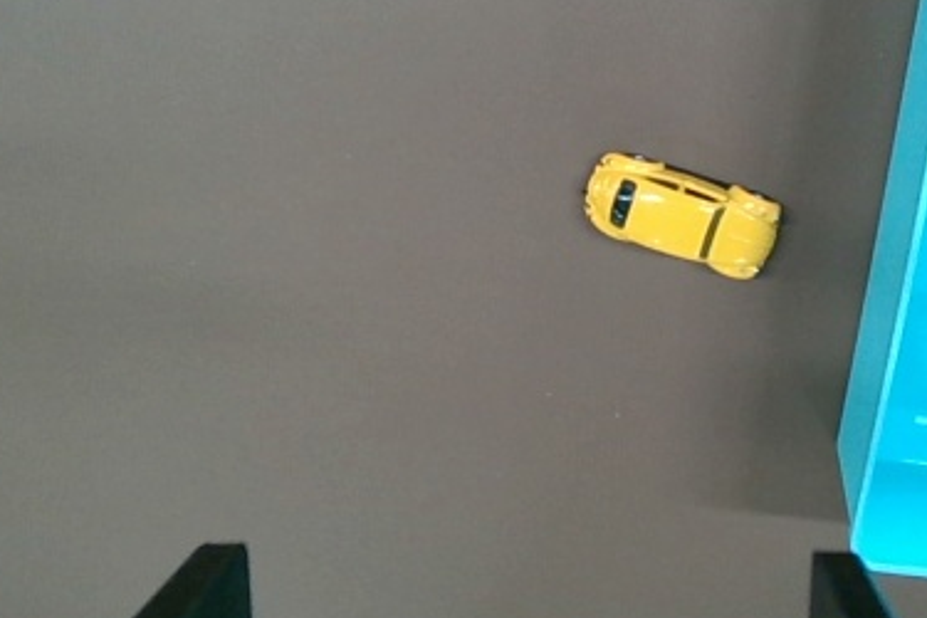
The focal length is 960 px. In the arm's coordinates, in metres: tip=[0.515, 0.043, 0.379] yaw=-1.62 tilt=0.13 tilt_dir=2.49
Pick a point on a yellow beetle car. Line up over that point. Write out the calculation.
Yellow beetle car: pixel (641, 201)
Going straight down, the gripper lands at: (623, 190)
Error right in the image ≈ 0.009 m
Error up in the image ≈ -0.006 m
Image right, in the arm's axes = (cos(yaw), sin(yaw)) = (cos(-1.62), sin(-1.62)) = (-0.049, -0.999)
Image up, in the arm's axes = (-sin(yaw), cos(yaw)) = (0.999, -0.049)
Move = error right · image right + error up · image up = 0.009 · (-0.049, -0.999) + (-0.006) · (0.999, -0.049) = (-0.006, -0.009) m
Target = tip + move = (0.515, 0.043) + (-0.006, -0.009) = (0.509, 0.034) m
Distance to move = √((-0.006)² + (-0.009)²) = 0.011 m
Lined up to begin with (within 0.02 m)? 0.011 < 0.02, so yes
